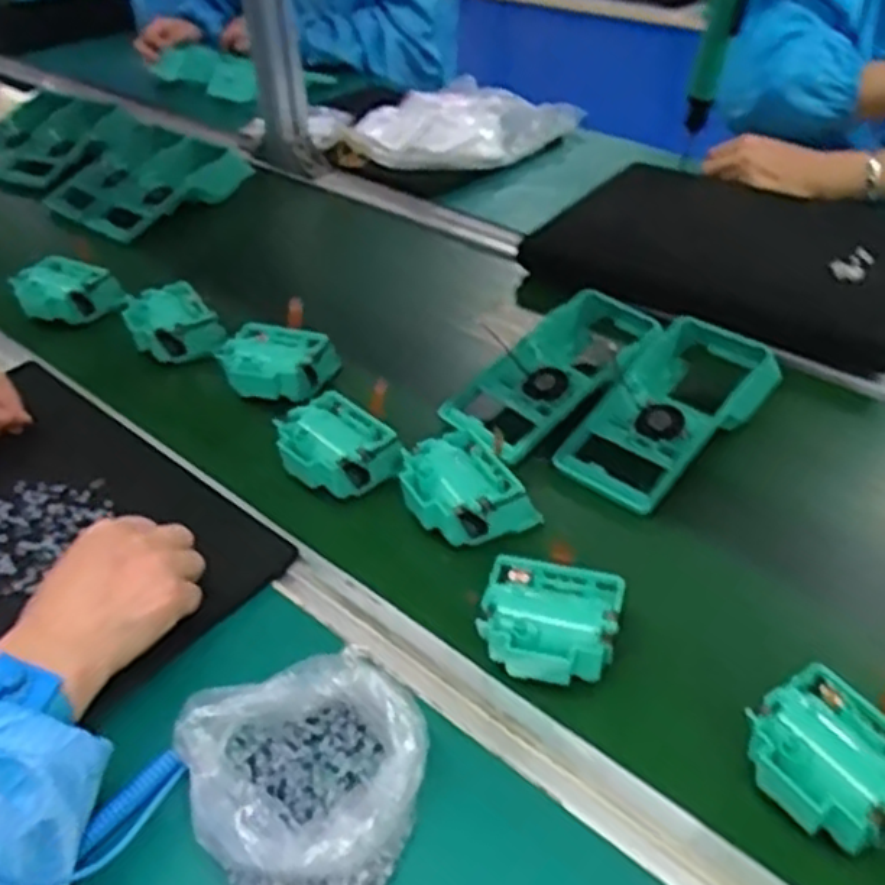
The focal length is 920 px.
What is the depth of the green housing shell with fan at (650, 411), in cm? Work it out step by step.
Endpoints: (744, 337), (591, 490)
True size ≈ 15.8 cm
Size in pixels = √((744 − 591)² + (490 − 337)²) = 216 px
Depth = focal length × true size ÷ size in pixels = 920 × 15.8 ÷ 216 = 67.3 cm
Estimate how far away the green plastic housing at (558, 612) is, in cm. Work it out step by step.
Endpoints: (480, 604), (618, 629)
True size ≈ 7.9 cm
Size in pixels = √((618 − 480)² + (629 − 604)²) = 140 px
Depth = focal length × true size ÷ size in pixels = 920 × 7.9 ÷ 140 = 51.9 cm
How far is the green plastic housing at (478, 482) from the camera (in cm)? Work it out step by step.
Endpoints: (430, 438), (492, 540)
True size ≈ 8.0 cm
Size in pixels = √((492 − 430)² + (540 − 438)²) = 119 px
Depth = focal length × true size ÷ size in pixels = 920 × 8.0 ÷ 119 = 61.8 cm
